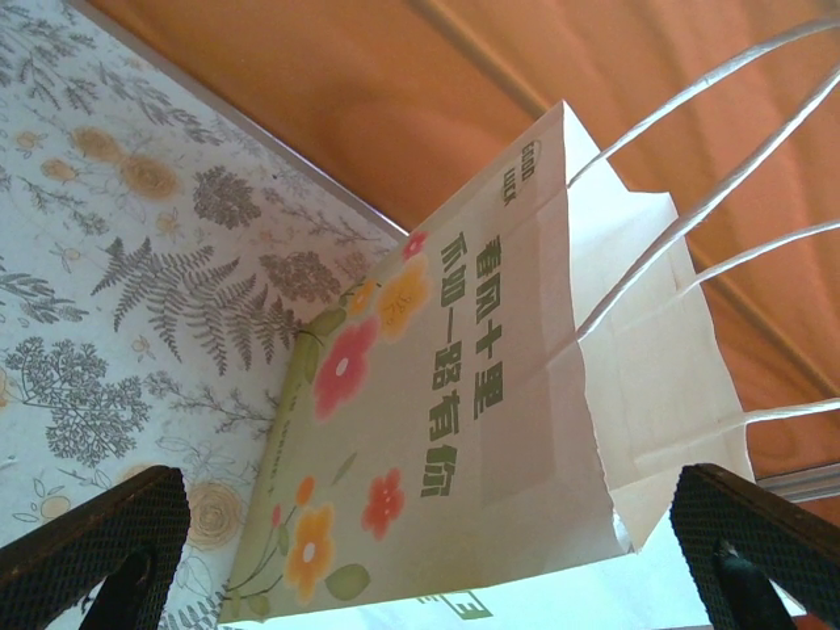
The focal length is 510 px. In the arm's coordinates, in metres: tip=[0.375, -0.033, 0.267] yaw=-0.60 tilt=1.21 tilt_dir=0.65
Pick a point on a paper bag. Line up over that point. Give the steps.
Paper bag: pixel (456, 446)
Where the gripper would land: (107, 613)
Error right in the picture ~ 0.061 m
Error up in the picture ~ 0.042 m
Picture right, in the arm's axes = (cos(yaw), sin(yaw)) = (cos(-0.60), sin(-0.60)) = (0.825, -0.565)
Picture up, in the arm's axes = (-sin(yaw), cos(yaw)) = (0.565, 0.825)
Move = error right * picture right + error up * picture up = 0.061 * (0.825, -0.565) + 0.042 * (0.565, 0.825) = (0.074, 0.000) m
Goal = tip + move = (0.375, -0.033) + (0.074, 0.000) = (0.449, -0.033) m
Length of the move = sqrt(0.074**2 + 0.000**2) = 0.074 m
Lined up before the move (within 0.02 m)? 0.074 >= 0.02, so no
